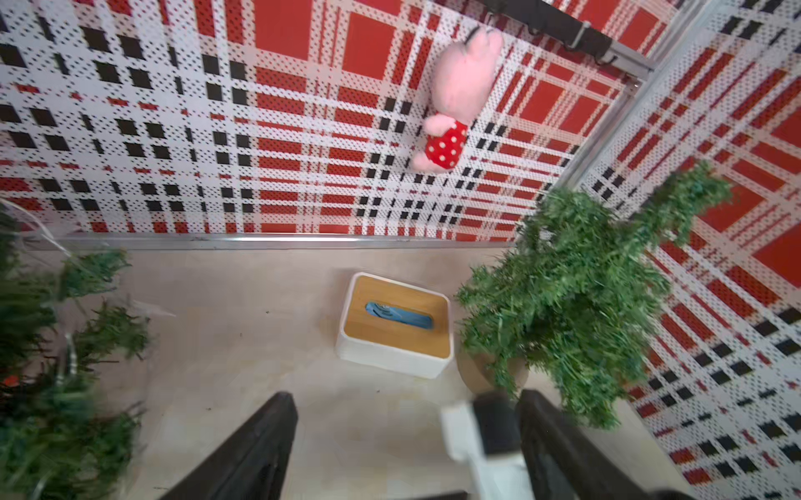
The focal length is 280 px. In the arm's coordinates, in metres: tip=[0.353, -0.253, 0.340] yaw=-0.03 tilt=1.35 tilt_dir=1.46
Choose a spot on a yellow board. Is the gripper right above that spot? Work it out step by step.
Yellow board: at (379, 330)
Spot straight below the gripper: below the picture
Gap right in the picture ≈ 0.046 m
Gap up in the picture ≈ 0.206 m
Picture right, in the arm's axes = (cos(yaw), sin(yaw)) = (cos(-0.03), sin(-0.03)) = (1.000, -0.030)
Picture up, in the arm's axes = (-sin(yaw), cos(yaw)) = (0.030, 1.000)
Move = gap right × picture right + gap up × picture up = 0.046 × (1.000, -0.030) + 0.206 × (0.030, 1.000) = (0.052, 0.205) m
Target = tip + move = (0.353, -0.253) + (0.052, 0.205) = (0.405, -0.048) m
Length of the move = √(0.052² + 0.205²) = 0.211 m
Lined up (within 0.02 m)? 0.211 ≥ 0.02, so no
